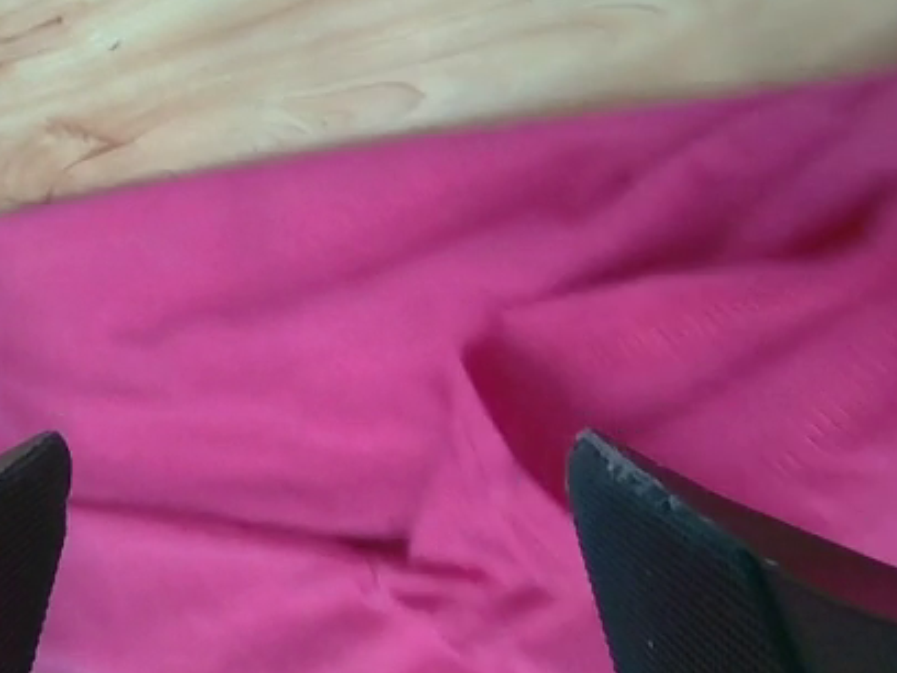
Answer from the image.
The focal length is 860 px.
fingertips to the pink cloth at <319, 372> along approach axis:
8 cm
